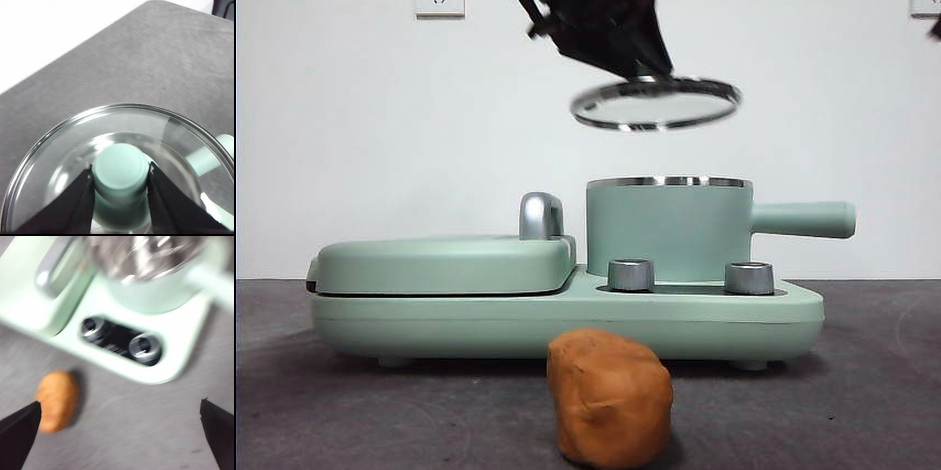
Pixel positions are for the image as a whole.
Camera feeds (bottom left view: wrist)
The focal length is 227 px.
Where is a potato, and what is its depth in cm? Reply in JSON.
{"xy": [58, 400], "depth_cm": 32.9}
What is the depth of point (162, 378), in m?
0.293
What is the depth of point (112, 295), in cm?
32.8
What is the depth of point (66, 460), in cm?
34.1
